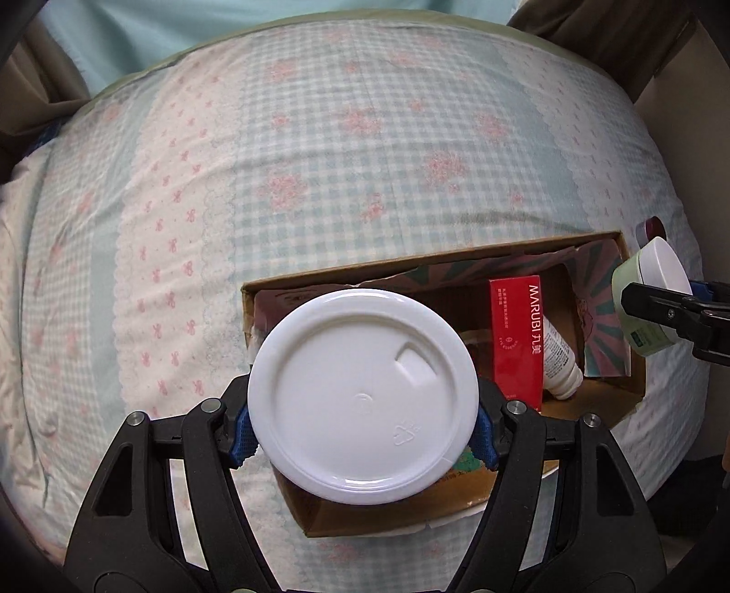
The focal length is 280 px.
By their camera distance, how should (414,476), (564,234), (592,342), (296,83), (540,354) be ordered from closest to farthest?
(414,476)
(540,354)
(592,342)
(564,234)
(296,83)

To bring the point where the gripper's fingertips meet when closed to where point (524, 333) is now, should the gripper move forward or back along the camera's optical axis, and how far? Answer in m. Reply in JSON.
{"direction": "forward", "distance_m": 0.039}

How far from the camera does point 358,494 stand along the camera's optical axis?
6.6 cm

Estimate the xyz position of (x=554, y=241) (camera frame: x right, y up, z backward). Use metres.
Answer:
(0.137, 0.027, -0.170)

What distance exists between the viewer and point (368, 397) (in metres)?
0.08

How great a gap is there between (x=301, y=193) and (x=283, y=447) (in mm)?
244

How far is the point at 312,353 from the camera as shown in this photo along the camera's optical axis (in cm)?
8.0

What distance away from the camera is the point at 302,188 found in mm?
270

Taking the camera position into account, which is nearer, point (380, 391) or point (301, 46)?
point (380, 391)

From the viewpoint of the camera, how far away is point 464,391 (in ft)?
0.24

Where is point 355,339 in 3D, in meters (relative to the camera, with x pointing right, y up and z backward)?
(-0.003, -0.017, -0.081)

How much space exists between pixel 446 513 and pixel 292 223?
0.27 metres

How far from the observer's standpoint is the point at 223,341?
0.779 ft

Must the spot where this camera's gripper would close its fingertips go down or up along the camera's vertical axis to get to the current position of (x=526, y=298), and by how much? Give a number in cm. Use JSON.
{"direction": "up", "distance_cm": 2.1}

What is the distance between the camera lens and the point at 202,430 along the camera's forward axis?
61 millimetres

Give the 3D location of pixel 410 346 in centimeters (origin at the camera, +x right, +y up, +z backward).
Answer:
(1.3, -2.0, -8.0)

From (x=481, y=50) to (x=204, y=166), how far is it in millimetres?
473

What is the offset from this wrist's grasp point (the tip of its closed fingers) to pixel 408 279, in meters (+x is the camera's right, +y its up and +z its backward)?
(0.029, 0.034, -0.059)

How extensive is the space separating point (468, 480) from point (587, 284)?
0.23 metres

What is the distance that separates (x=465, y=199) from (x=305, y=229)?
0.17 meters

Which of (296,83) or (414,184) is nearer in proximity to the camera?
(414,184)

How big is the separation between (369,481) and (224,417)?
0.161 ft

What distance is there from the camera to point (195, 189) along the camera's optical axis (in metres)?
0.27

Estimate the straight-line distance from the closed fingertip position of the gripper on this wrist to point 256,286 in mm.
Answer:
73

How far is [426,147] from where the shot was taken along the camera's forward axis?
0.29 m

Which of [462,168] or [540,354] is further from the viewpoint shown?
[462,168]

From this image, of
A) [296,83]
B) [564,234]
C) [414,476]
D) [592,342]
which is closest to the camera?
[414,476]
